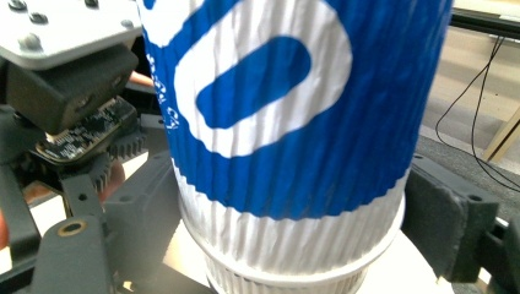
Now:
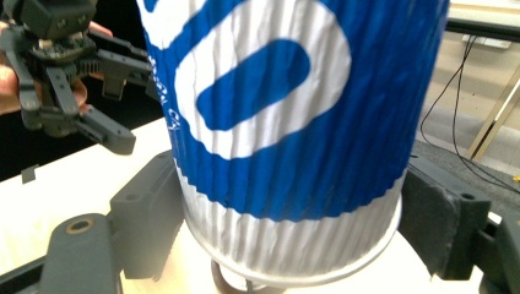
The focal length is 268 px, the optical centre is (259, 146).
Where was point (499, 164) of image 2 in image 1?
[518, 167]
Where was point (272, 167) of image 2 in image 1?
moved
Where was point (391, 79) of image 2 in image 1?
on the gripper
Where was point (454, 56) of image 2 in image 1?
[480, 54]
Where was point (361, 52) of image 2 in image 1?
on the gripper
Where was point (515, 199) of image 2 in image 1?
out of view
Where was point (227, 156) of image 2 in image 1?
moved
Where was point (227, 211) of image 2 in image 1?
moved
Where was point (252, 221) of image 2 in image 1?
moved
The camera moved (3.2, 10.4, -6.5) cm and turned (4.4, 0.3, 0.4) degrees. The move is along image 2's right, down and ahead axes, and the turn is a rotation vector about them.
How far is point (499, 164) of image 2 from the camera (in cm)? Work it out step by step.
Match in image 1: (518, 167)
Lens distortion: small
Without the rotation = (518, 167) rotated by (-4.4, -0.3, -0.4) degrees = (518, 186)
Parallax in y = 186 − 164 = 22 px
Pixels from centre = 186 − 146 = 40 px
Depth = (focal length × move down − pixels from centre × move ahead) / parallax = (268 × 10.4 − 40 × (-6.5)) / 22 = (2787.2 − (-260)) / 22 = 3047.2 / 22 = 138.5 cm
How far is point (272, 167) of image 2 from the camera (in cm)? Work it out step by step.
Match in image 1: it moved, so can't triangulate
Depth ≈ 5.3 cm
